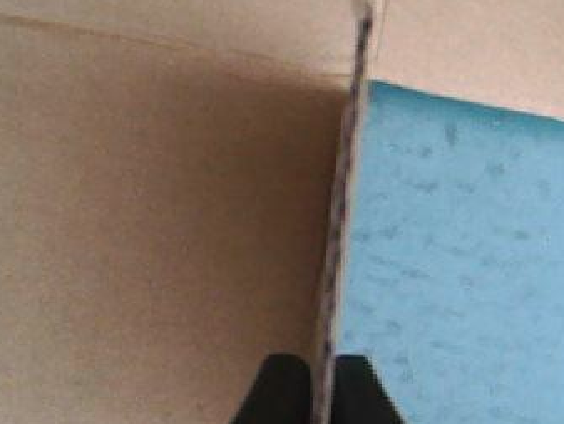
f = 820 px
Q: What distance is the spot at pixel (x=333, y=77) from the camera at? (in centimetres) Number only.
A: 19.6
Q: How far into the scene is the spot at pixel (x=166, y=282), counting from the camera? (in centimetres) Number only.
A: 19.5
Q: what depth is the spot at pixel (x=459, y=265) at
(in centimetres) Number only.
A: 20.8
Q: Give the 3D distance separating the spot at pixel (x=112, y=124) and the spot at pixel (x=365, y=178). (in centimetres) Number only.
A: 6.1
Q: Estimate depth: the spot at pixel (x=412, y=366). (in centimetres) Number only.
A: 21.1
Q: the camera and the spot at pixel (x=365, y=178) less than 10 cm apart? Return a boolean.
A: False
